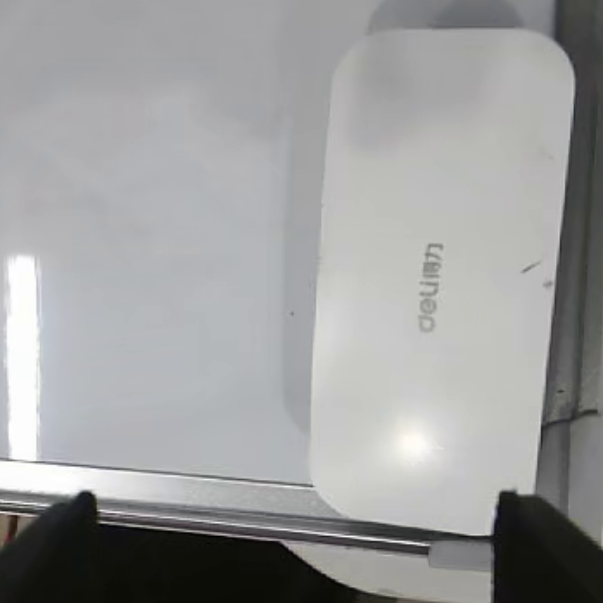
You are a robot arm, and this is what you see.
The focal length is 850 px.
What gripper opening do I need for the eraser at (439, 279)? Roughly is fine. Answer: ~6 centimetres.
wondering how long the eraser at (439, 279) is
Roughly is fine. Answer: ~13 centimetres.
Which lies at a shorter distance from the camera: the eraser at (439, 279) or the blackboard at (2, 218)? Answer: The eraser.
